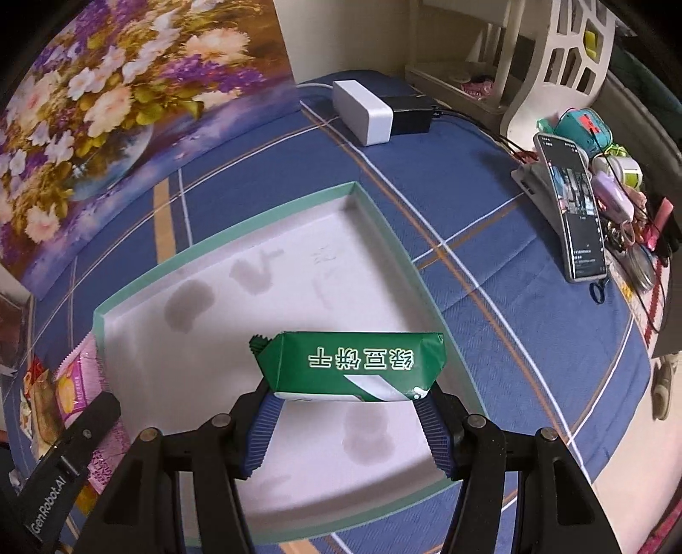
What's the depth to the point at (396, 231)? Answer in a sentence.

Measured from the camera, the point at (396, 231) is 0.218 m away.

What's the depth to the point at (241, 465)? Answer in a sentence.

Measured from the camera, the point at (241, 465) is 0.061 m away.

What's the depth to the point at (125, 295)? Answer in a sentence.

Measured from the camera, the point at (125, 295) is 0.187 m away.

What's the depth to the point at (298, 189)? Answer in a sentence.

Measured from the camera, the point at (298, 189) is 0.243 m away.

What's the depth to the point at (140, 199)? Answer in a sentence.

Measured from the camera, the point at (140, 199) is 0.269 m away.

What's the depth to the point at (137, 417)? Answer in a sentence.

Measured from the camera, the point at (137, 417) is 0.166 m away.

